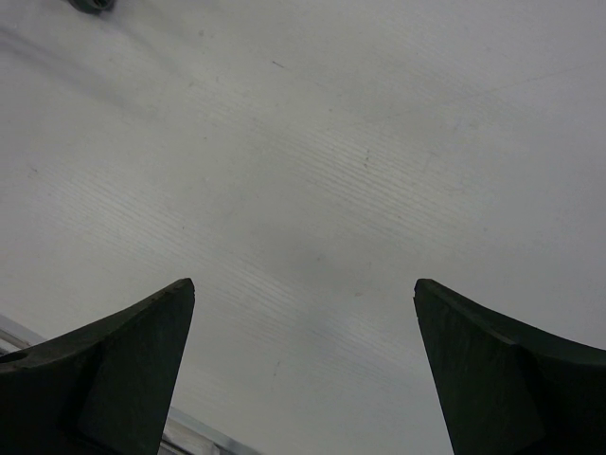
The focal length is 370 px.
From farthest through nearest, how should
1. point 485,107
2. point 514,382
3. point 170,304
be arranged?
point 485,107 → point 170,304 → point 514,382

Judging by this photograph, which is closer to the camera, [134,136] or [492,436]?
[492,436]

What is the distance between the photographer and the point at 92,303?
285mm

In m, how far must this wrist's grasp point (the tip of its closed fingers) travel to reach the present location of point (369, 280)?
0.136

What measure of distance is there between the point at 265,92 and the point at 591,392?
26.1 cm

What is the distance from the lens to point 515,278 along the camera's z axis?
270mm

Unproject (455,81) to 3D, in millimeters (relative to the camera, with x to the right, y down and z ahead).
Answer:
(107, -108, 267)

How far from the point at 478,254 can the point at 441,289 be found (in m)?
0.165

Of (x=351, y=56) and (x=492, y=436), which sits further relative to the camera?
(x=351, y=56)

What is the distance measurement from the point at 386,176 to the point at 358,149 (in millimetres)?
29

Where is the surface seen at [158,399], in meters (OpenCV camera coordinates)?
(-0.046, 0.052, 0.114)

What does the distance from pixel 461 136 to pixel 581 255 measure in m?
0.123

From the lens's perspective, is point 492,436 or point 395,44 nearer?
point 492,436

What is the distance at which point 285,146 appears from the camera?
27.4 centimetres

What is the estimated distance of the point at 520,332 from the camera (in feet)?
0.292

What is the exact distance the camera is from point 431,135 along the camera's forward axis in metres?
0.269

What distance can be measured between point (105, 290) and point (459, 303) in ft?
0.875

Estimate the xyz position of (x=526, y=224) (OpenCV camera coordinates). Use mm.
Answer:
(159, -4, 268)

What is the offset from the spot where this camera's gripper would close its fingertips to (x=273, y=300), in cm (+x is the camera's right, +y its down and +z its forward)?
(-2.4, 3.0, 13.0)

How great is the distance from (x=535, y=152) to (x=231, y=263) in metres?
0.236

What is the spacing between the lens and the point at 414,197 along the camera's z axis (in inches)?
10.68

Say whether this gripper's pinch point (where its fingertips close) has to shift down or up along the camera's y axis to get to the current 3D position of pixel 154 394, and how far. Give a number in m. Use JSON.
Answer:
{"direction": "down", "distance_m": 0.026}

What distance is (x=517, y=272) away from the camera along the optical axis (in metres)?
0.270

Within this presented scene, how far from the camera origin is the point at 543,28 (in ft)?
0.863

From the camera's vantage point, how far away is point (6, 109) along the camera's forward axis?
283 mm

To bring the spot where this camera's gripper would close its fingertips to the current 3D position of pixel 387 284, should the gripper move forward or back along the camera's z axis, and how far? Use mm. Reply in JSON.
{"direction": "forward", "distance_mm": 126}

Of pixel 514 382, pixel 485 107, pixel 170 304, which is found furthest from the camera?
pixel 485 107
